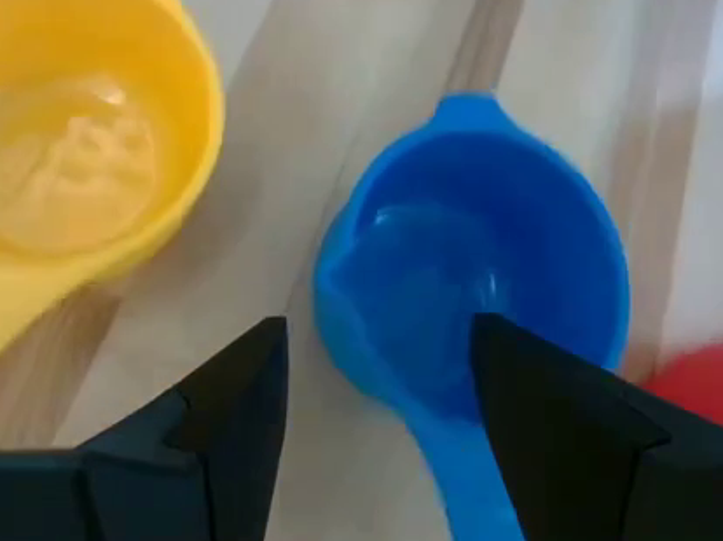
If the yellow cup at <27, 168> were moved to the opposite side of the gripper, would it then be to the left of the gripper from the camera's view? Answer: No
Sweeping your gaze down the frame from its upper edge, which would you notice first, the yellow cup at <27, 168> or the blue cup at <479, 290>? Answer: The yellow cup
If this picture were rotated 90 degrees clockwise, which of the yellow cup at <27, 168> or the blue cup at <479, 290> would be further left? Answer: The blue cup
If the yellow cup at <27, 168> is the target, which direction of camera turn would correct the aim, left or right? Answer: Left
